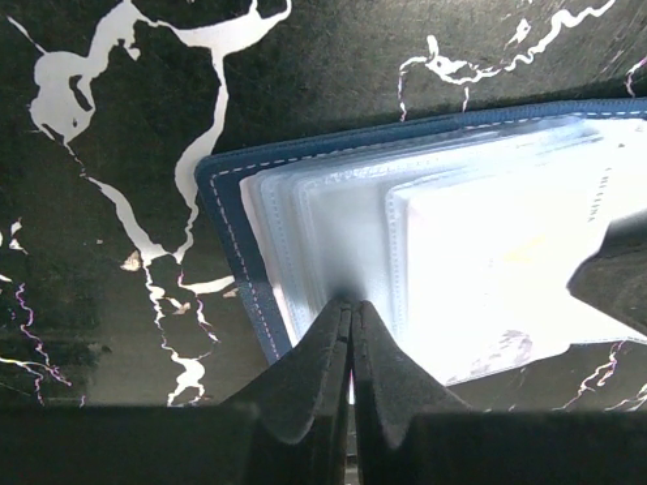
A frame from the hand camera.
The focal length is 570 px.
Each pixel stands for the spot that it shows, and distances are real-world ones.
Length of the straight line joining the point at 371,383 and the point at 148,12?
0.073 meters
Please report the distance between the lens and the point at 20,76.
0.105 meters
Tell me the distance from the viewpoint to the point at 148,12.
0.098 meters
